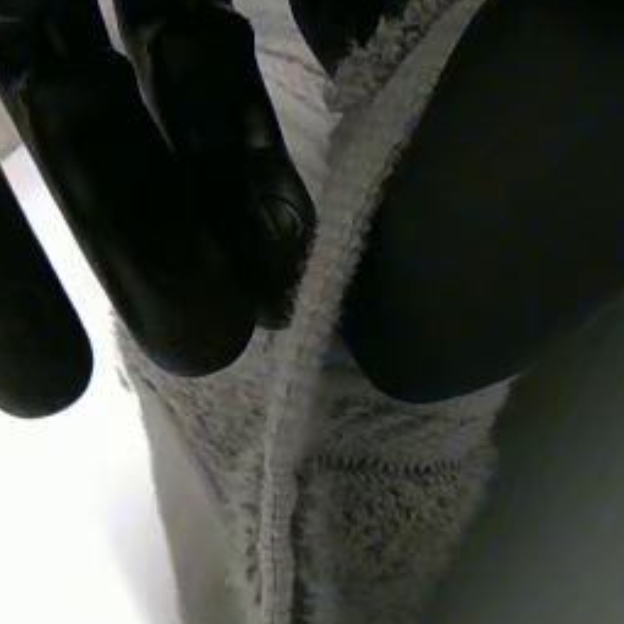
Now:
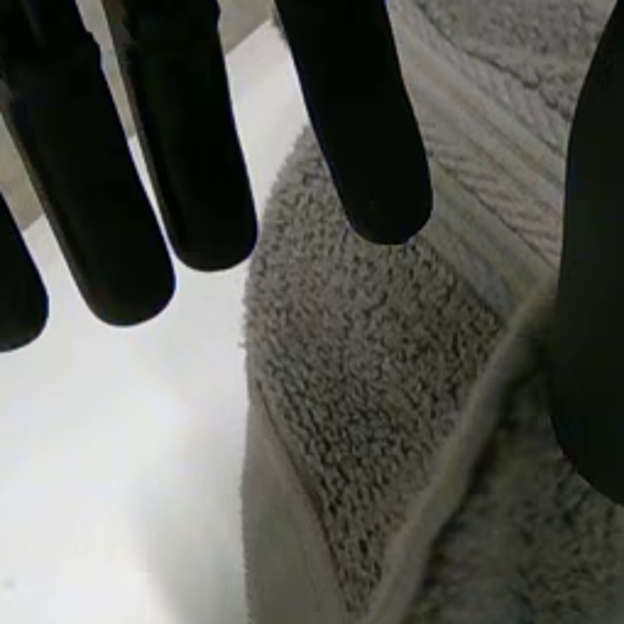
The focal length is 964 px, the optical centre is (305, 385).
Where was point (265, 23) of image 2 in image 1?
hidden
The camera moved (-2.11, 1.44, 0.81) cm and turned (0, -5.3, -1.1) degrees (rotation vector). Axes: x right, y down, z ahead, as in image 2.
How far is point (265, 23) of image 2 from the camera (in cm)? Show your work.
Same point in image 1: hidden, so can't triangulate
Depth by eye ≈ 68.2 cm
